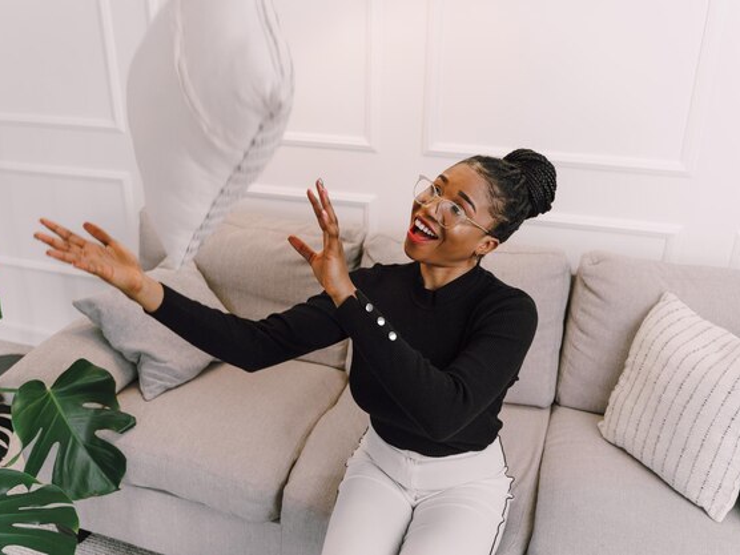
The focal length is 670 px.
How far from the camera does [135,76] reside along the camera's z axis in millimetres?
693

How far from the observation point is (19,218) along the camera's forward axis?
281 centimetres

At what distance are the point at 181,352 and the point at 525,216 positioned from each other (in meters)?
1.07

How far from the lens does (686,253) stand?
203cm

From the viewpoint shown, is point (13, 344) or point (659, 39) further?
point (13, 344)

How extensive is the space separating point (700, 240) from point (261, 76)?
1.80 meters

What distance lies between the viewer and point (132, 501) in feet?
5.88

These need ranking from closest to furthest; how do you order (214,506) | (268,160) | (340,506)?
(268,160)
(340,506)
(214,506)

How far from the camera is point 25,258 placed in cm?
288

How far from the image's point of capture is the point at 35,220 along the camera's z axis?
9.17 feet

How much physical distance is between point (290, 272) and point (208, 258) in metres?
0.29

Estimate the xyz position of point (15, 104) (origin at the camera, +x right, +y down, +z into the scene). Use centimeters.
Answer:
(-138, -67, 262)

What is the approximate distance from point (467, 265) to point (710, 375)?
0.63 meters

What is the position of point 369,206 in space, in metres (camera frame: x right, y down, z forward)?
(0.00, -0.24, 2.29)

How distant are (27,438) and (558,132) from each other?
65.0 inches

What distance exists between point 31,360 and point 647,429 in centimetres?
161

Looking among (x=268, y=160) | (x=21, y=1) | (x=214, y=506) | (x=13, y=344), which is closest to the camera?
(x=268, y=160)

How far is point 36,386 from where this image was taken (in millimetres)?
1591

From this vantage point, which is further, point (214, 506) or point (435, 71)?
point (435, 71)

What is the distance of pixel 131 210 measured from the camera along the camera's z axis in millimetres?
2623

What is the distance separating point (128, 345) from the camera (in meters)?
1.87

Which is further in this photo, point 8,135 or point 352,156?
point 8,135

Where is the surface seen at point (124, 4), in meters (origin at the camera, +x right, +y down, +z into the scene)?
(-0.86, -0.95, 2.35)
